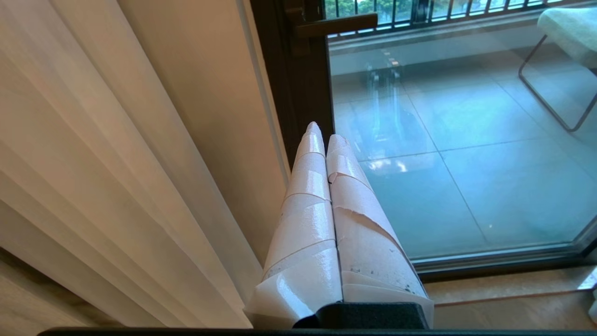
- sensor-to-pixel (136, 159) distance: 15 inches
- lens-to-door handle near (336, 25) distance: 17 inches
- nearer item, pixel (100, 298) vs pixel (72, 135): Pixel (72, 135)
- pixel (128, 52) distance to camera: 14 inches
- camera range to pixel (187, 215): 19 inches
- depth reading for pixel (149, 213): 17 inches
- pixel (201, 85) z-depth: 18 inches
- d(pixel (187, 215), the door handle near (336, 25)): 14 inches
